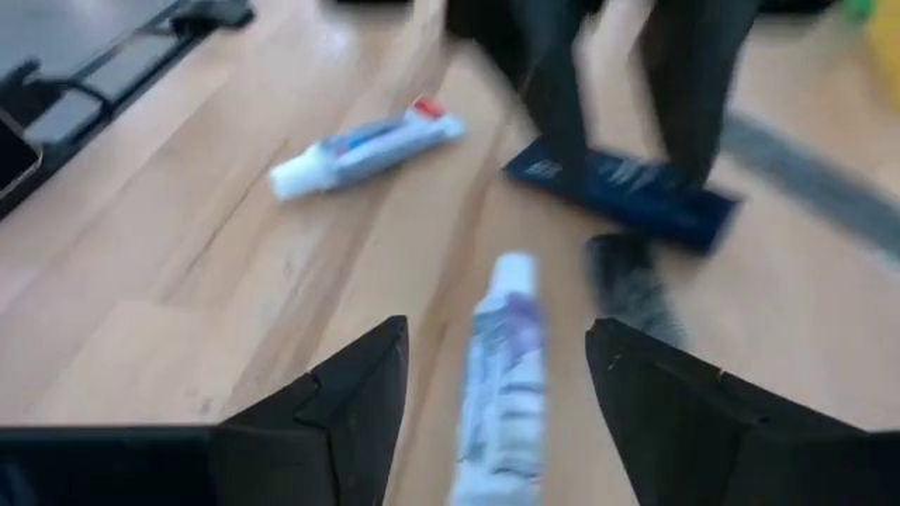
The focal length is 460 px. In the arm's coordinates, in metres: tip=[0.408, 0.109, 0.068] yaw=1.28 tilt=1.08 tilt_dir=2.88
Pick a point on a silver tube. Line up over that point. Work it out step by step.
Silver tube: at (499, 367)
Spot straight below the gripper: (493, 404)
Gap right in the picture ≈ 0.003 m
Gap up in the picture ≈ 0.011 m
Picture right, in the arm's axes = (cos(yaw), sin(yaw)) = (cos(1.28), sin(1.28)) = (0.287, 0.958)
Picture up, in the arm's axes = (-sin(yaw), cos(yaw)) = (-0.958, 0.287)
Move = gap right × picture right + gap up × picture up = 0.003 × (0.287, 0.958) + 0.011 × (-0.958, 0.287) = (-0.010, 0.006) m
Goal = tip + move = (0.408, 0.109) + (-0.010, 0.006) = (0.398, 0.115) m
Length of the move = √((-0.010)² + 0.006²) = 0.012 m
Already lined up (within 0.02 m)? 0.012 < 0.02, so yes
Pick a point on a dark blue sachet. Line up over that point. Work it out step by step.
Dark blue sachet: at (619, 190)
Spot straight below the gripper: (493, 404)
Gap right in the picture ≈ 0.060 m
Gap up in the picture ≈ 0.094 m
Picture right, in the arm's axes = (cos(yaw), sin(yaw)) = (cos(1.28), sin(1.28)) = (0.287, 0.958)
Picture up, in the arm's axes = (-sin(yaw), cos(yaw)) = (-0.958, 0.287)
Move = gap right × picture right + gap up × picture up = 0.060 × (0.287, 0.958) + 0.094 × (-0.958, 0.287) = (-0.073, 0.084) m
Goal = tip + move = (0.408, 0.109) + (-0.073, 0.084) = (0.335, 0.193) m
Length of the move = √((-0.073)² + 0.084²) = 0.111 m
Already lined up (within 0.02 m)? 0.111 ≥ 0.02, so no
